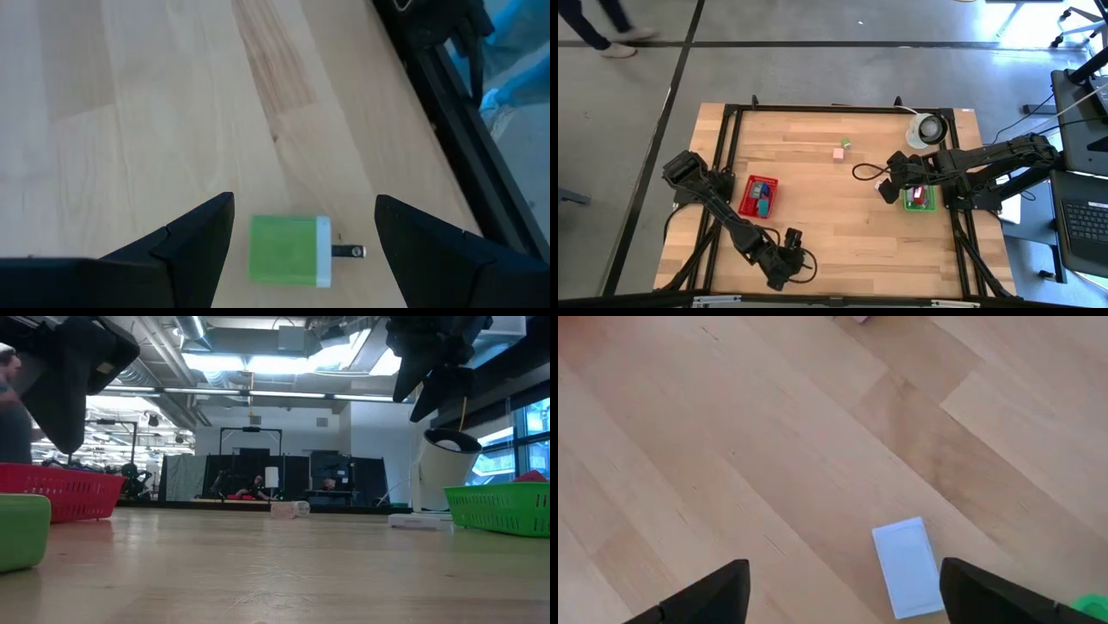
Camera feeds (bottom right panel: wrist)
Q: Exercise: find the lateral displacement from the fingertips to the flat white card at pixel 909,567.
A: 2.0 in right
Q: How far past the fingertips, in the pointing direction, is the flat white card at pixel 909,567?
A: 4.5 in
